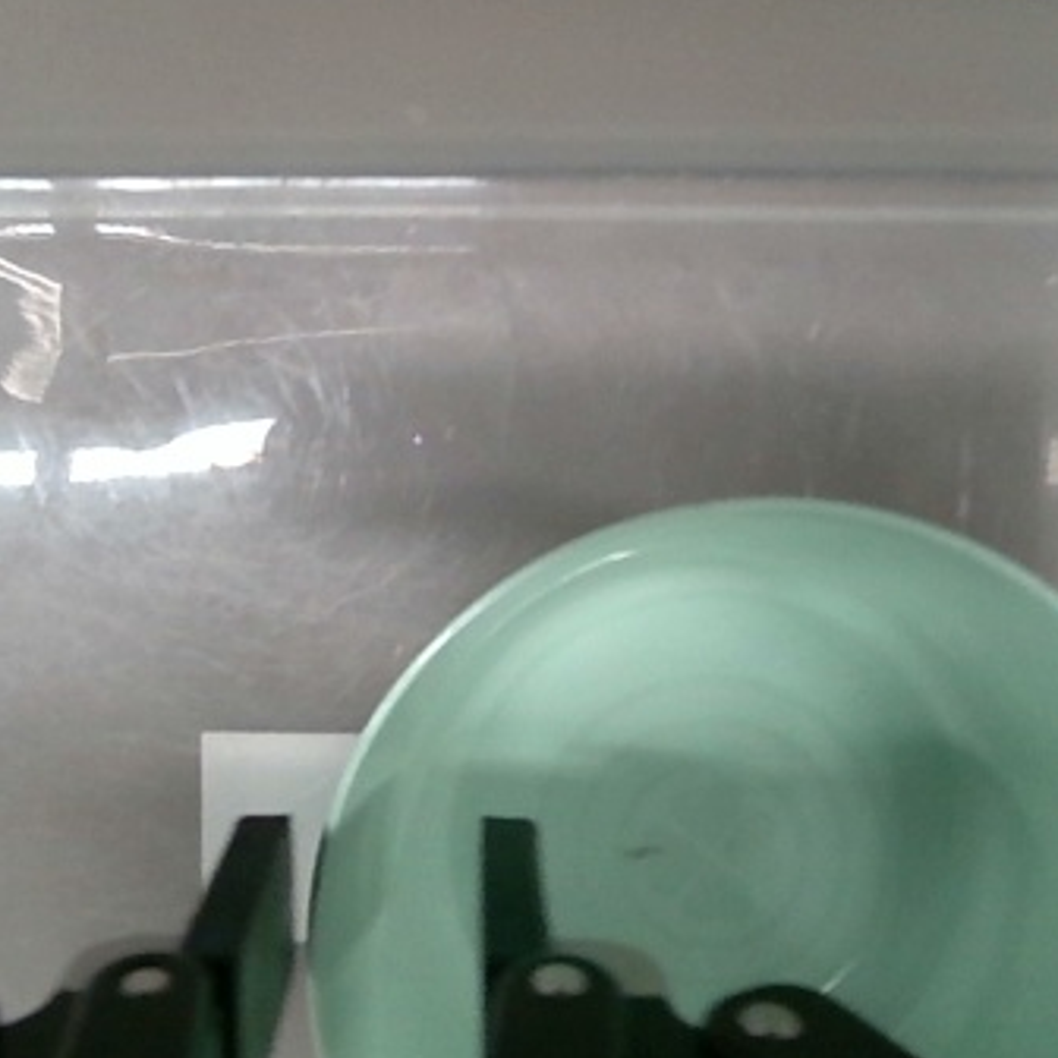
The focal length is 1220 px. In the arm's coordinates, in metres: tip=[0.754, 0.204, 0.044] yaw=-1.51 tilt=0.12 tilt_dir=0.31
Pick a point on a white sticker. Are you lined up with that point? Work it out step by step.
White sticker: pixel (253, 782)
Where the gripper would land: (394, 885)
Gap right in the picture: about -0.026 m
Gap up in the picture: about 0.012 m
Picture right, in the arm's axes = (cos(yaw), sin(yaw)) = (cos(-1.51), sin(-1.51)) = (0.061, -0.998)
Picture up, in the arm's axes = (-sin(yaw), cos(yaw)) = (0.998, 0.061)
Move = gap right * picture right + gap up * picture up = -0.026 * (0.061, -0.998) + 0.012 * (0.998, 0.061) = (0.010, 0.027) m
Target = tip + move = (0.754, 0.204) + (0.010, 0.027) = (0.764, 0.231) m
Length of the move = sqrt(0.010^2 + 0.027^2) = 0.029 m
Lined up (within 0.02 m)? 0.029 >= 0.02, so no
